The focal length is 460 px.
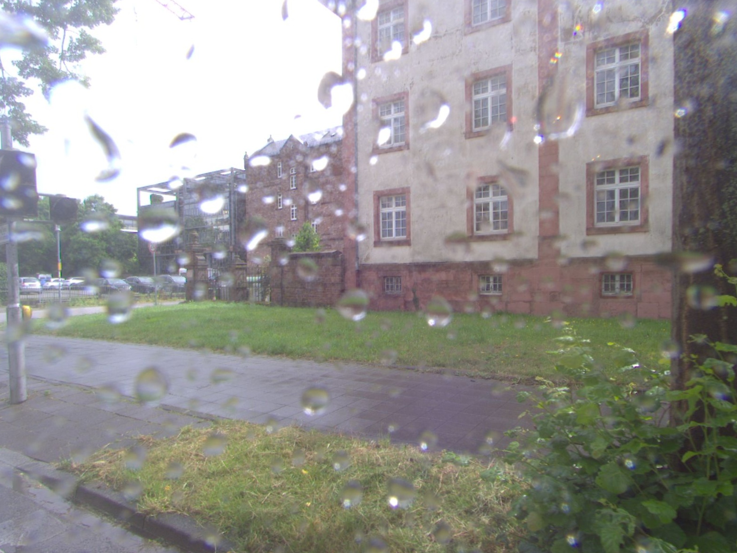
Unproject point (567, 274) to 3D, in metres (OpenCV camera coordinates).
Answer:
(5.93, -0.04, 13.58)

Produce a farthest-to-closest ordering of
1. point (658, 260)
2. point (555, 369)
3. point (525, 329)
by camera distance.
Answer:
point (658, 260) > point (525, 329) > point (555, 369)

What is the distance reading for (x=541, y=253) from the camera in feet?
45.9

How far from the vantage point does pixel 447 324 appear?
10771 millimetres

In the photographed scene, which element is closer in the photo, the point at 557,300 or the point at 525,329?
the point at 525,329

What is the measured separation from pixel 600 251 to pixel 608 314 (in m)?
1.73

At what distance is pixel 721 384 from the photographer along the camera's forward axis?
16.0 feet

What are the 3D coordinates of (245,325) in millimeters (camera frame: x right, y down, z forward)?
(-3092, 1187, 11838)

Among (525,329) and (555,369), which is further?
(525,329)

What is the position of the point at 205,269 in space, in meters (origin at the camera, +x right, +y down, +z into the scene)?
(-8.19, -0.36, 23.69)

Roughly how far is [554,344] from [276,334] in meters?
5.49

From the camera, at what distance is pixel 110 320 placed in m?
14.7

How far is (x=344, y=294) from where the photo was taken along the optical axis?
1824 cm

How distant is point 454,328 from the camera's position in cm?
959

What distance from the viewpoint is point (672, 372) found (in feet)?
18.1

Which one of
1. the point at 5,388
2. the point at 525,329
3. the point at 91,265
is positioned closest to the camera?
the point at 5,388

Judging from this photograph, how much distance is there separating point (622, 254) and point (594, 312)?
1.74 metres

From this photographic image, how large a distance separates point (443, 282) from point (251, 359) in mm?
9190

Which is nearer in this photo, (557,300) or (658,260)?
(658,260)

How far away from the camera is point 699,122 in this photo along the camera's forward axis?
6.09 feet

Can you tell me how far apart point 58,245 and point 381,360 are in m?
89.4

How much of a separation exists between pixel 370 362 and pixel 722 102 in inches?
230

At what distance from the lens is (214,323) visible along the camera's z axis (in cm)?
1237
